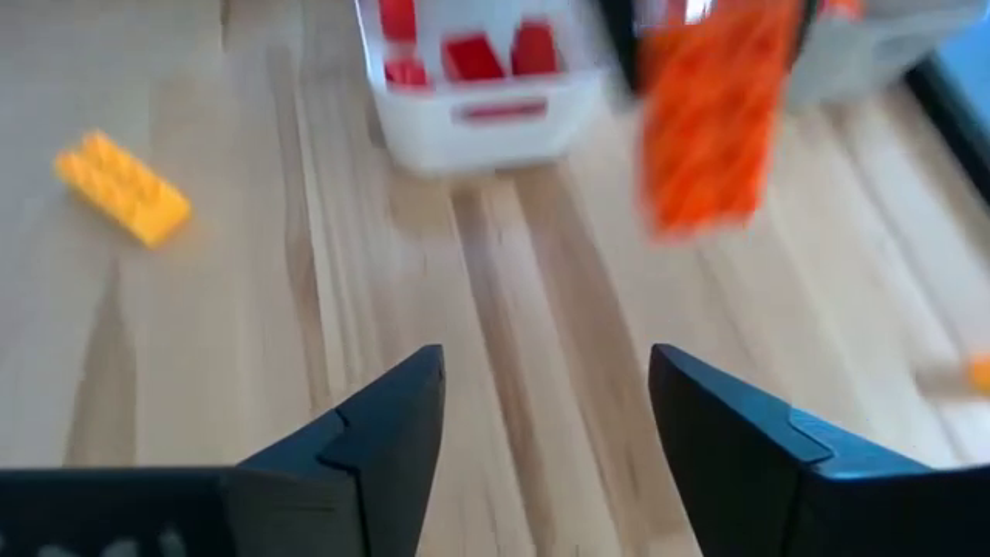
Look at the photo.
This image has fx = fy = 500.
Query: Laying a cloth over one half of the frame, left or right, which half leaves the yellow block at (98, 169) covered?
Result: Left.
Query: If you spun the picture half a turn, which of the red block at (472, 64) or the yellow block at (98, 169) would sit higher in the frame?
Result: The yellow block.
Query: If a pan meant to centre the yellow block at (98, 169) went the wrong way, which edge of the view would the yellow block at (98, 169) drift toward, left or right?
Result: Left.
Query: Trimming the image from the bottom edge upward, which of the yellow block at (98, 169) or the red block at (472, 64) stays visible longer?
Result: The red block.
